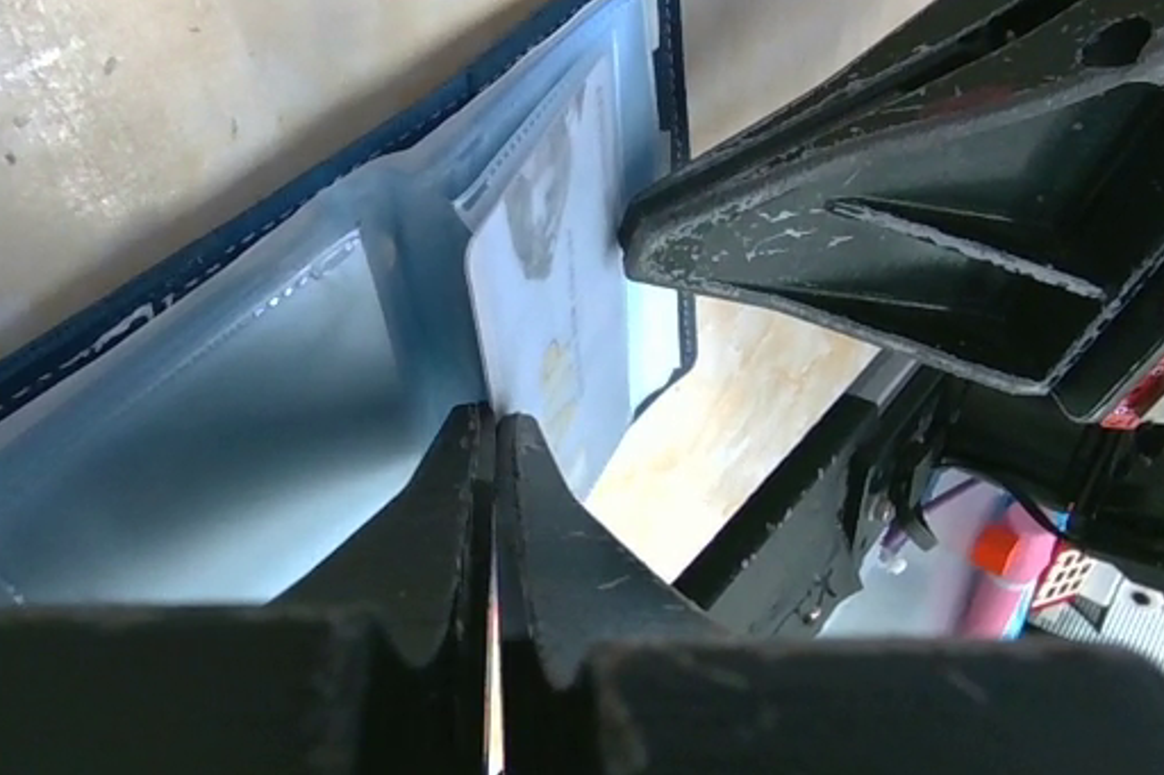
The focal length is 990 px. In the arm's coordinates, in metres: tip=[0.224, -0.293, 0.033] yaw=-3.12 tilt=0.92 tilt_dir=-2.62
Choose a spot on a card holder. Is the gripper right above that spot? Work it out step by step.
Card holder: pixel (171, 453)
Going straight down, the gripper lands at: (395, 390)
Error right in the image ≈ -0.045 m
Error up in the image ≈ 0.015 m, ignoring height (the point only appears below the landing spot because of the viewpoint)
Image right, in the arm's axes = (cos(yaw), sin(yaw)) = (cos(-3.12), sin(-3.12)) = (-1.000, -0.022)
Image up, in the arm's axes = (-sin(yaw), cos(yaw)) = (0.022, -1.000)
Move = error right × image right + error up × image up = -0.045 × (-1.000, -0.022) + 0.015 × (0.022, -1.000) = (0.045, -0.014) m
Goal = tip + move = (0.224, -0.293) + (0.045, -0.014) = (0.269, -0.307) m
Distance to move = √(0.045² + (-0.014)²) = 0.047 m
Lined up (within 0.02 m)? 0.047 ≥ 0.02, so no
